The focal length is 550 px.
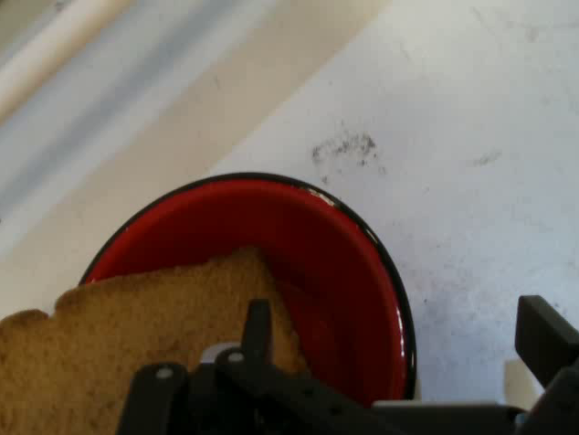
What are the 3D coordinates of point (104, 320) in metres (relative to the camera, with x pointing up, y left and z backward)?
(-0.043, 0.077, -0.232)

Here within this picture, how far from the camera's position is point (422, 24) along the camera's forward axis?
308mm

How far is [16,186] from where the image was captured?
1.225ft

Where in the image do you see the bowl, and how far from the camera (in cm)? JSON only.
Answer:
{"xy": [337, 272], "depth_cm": 23.7}

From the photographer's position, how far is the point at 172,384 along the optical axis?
0.381 feet

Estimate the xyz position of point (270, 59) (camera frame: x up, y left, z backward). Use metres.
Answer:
(0.096, 0.011, -0.337)

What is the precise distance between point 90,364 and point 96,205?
145 millimetres

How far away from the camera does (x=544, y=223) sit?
249mm

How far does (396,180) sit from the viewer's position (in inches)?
11.08

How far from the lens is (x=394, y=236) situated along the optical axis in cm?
27.2

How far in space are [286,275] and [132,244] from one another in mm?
73

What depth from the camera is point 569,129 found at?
0.852 ft

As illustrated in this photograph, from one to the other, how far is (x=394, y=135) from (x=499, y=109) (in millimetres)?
52

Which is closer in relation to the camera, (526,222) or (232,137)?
(526,222)

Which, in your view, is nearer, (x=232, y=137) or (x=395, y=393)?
(x=395, y=393)

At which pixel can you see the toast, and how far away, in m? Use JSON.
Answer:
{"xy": [134, 337], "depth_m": 0.229}

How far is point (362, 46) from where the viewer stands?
1.040 feet

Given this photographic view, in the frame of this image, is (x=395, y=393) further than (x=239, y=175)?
No

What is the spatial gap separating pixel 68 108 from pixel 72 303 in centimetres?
19.7
